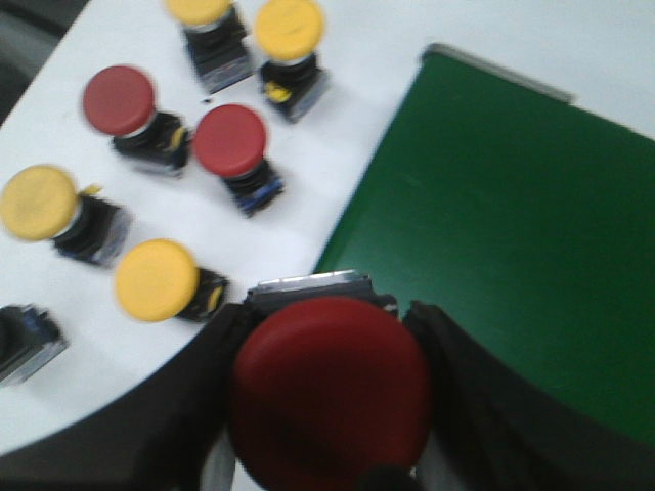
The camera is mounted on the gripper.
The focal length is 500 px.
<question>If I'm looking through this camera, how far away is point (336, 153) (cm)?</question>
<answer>about 32.5 cm</answer>
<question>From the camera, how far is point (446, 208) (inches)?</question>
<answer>about 9.6 in</answer>
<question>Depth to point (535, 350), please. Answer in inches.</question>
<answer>about 9.0 in</answer>
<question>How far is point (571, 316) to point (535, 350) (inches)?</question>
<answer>about 0.9 in</answer>
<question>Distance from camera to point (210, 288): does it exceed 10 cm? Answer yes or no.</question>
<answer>yes</answer>
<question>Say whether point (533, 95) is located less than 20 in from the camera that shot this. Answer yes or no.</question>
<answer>yes</answer>
